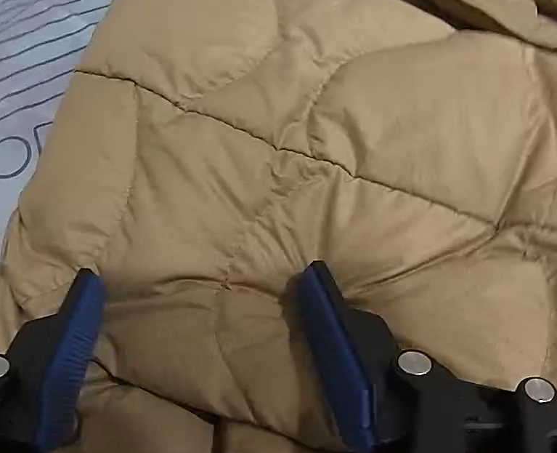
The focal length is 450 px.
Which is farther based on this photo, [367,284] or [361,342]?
[367,284]

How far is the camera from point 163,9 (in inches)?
6.14

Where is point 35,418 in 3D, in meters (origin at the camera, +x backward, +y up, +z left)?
(-0.064, -0.034, 0.039)

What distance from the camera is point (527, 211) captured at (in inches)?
4.53

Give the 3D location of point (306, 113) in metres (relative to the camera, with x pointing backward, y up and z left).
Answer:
(-0.135, 0.034, -0.009)

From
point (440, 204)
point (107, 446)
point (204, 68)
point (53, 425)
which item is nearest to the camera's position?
point (53, 425)

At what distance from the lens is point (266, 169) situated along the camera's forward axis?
0.425 feet

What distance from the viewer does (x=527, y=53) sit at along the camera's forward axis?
141 mm

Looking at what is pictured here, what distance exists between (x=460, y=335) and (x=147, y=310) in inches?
3.06

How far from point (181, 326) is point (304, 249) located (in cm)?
3.7

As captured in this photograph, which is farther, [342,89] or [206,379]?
[342,89]

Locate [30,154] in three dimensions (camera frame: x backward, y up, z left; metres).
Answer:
(-0.174, 0.030, 0.108)

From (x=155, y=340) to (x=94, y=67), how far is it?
10.2cm

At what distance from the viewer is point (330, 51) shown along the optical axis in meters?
0.145

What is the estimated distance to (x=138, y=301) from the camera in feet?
0.373

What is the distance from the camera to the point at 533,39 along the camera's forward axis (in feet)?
0.543

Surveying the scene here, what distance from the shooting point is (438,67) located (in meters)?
0.139

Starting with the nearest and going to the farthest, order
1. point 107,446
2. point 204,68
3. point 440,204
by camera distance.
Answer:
point 107,446, point 440,204, point 204,68

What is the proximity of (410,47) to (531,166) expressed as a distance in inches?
2.37

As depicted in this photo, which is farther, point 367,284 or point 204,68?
point 204,68

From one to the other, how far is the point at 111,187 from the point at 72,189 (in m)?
0.013

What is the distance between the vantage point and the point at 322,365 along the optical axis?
9.2 cm
